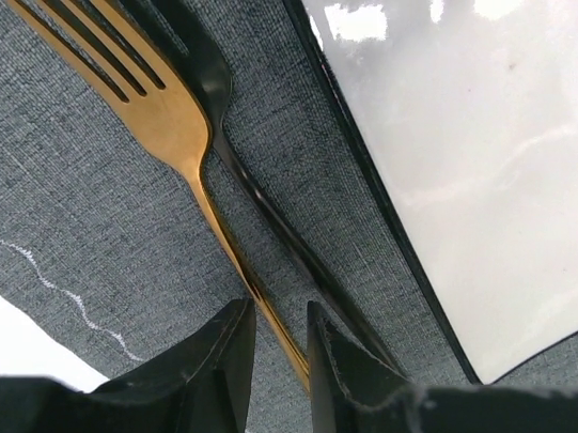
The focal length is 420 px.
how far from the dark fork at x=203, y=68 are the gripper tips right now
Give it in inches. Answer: 3.1 in
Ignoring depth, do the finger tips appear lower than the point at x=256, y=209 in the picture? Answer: yes
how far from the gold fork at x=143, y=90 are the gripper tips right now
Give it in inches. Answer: 3.2 in
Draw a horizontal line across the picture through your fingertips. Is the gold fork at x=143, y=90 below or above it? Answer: above
